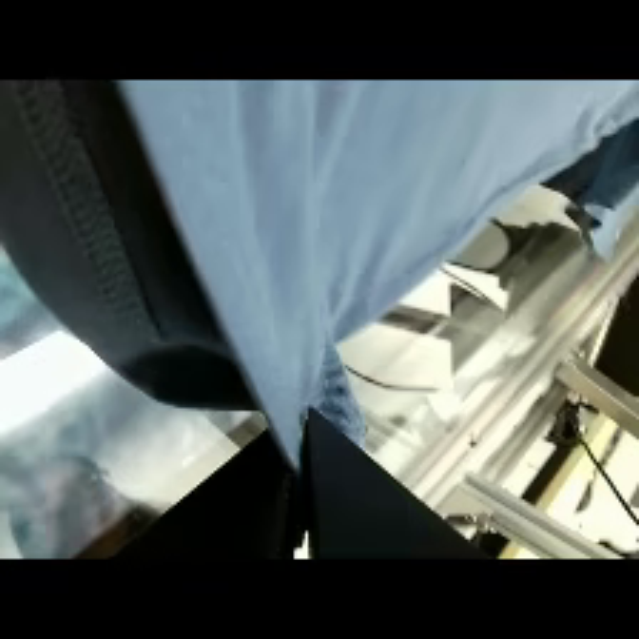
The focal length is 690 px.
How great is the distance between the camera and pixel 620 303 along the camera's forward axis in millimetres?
682

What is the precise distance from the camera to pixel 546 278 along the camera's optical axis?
1.606 feet

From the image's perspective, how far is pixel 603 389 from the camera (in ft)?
1.807

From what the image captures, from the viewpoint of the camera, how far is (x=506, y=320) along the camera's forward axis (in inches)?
17.94

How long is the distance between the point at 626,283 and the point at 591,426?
0.182 m

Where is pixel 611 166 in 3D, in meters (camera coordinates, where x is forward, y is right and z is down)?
(0.498, 0.228, -0.119)

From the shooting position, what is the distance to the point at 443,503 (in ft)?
1.683

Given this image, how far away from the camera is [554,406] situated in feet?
2.294

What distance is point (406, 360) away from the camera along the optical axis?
359 millimetres

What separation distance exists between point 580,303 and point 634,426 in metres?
0.127

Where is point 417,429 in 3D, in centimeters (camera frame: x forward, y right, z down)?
(41.1, 7.2, 5.9)

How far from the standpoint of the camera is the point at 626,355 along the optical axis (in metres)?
0.700

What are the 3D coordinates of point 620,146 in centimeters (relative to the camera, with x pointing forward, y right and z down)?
(49.1, 23.1, -13.2)

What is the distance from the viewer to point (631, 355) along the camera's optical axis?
695 millimetres

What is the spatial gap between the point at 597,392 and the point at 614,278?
0.503ft

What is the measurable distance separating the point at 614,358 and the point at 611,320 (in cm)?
4.5

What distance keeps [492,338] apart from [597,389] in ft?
0.522
